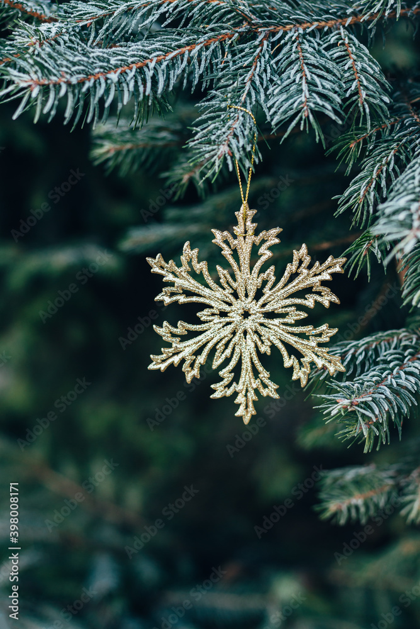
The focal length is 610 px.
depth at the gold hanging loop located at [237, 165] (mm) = 302
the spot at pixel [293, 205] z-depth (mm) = 398
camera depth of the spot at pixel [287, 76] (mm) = 267
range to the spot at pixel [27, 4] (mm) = 293
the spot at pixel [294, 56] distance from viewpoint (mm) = 268
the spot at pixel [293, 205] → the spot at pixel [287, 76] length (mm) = 136
